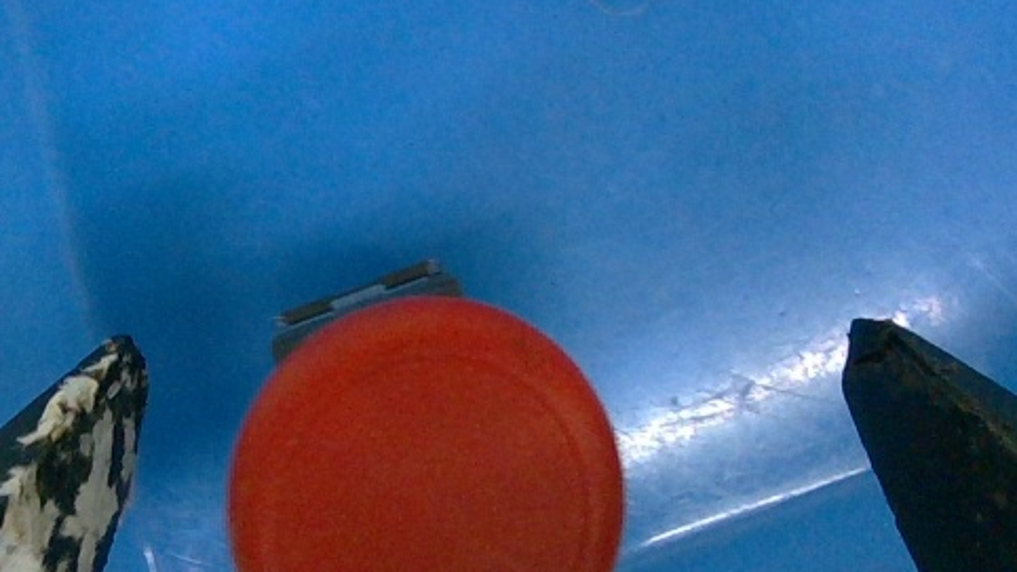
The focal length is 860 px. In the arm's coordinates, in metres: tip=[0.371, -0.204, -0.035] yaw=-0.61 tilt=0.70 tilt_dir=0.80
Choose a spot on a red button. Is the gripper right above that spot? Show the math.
Red button: at (427, 478)
Spot straight below the gripper: (510, 369)
Gap right in the picture ~ -0.012 m
Gap up in the picture ~ -0.009 m
Picture right, in the arm's axes = (cos(yaw), sin(yaw)) = (cos(-0.61), sin(-0.61)) = (0.820, -0.573)
Picture up, in the arm's axes = (-sin(yaw), cos(yaw)) = (0.573, 0.820)
Move = gap right * picture right + gap up * picture up = -0.012 * (0.820, -0.573) + (-0.009) * (0.573, 0.820) = (-0.015, -0.001) m
New position = tip + move = (0.371, -0.204) + (-0.015, -0.001) = (0.356, -0.205) m
Distance to move = sqrt((-0.015)**2 + (-0.001)**2) = 0.015 m
Lined up (within 0.02 m)? 0.015 < 0.02, so yes
